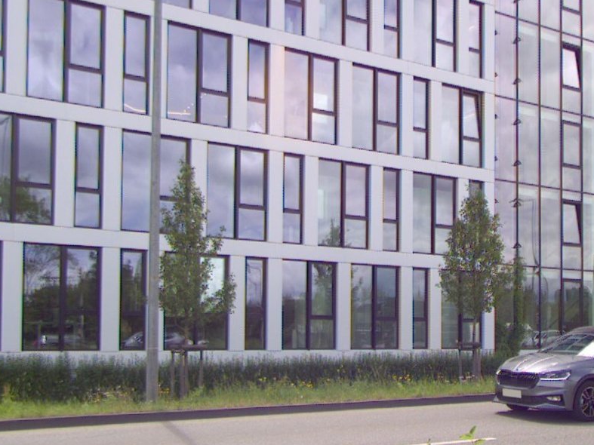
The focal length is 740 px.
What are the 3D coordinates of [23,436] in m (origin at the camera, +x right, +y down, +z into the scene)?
(-3.34, 2.53, 9.21)

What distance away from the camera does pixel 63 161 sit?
22.7 m

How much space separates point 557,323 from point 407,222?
10.0 meters

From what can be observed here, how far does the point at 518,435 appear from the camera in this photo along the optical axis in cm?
887

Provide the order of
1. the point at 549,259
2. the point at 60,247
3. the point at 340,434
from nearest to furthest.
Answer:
the point at 340,434
the point at 60,247
the point at 549,259

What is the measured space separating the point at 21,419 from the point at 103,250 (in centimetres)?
1299

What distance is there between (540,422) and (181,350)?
37.7 feet

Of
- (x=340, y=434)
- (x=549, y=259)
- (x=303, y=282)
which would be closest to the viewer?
(x=340, y=434)

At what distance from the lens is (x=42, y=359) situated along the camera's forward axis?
20907 mm

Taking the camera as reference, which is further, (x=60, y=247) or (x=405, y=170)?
(x=405, y=170)

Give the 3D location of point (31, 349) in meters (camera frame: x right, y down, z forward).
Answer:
(-7.45, 3.47, 21.41)

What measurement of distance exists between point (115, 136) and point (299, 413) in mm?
14632

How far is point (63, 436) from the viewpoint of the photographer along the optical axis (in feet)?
29.5

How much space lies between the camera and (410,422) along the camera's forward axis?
10.1 metres

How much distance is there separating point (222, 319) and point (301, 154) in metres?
6.19

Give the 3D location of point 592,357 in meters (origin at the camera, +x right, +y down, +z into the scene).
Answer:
(4.61, 2.01, 11.12)

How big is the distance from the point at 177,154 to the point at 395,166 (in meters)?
10.7

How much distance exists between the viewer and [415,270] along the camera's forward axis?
29.1m

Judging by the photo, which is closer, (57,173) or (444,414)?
(444,414)

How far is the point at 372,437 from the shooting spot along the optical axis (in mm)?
8828

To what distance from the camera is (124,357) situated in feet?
73.7

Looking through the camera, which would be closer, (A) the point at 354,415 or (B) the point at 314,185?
(A) the point at 354,415

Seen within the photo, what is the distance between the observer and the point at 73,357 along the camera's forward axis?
867 inches
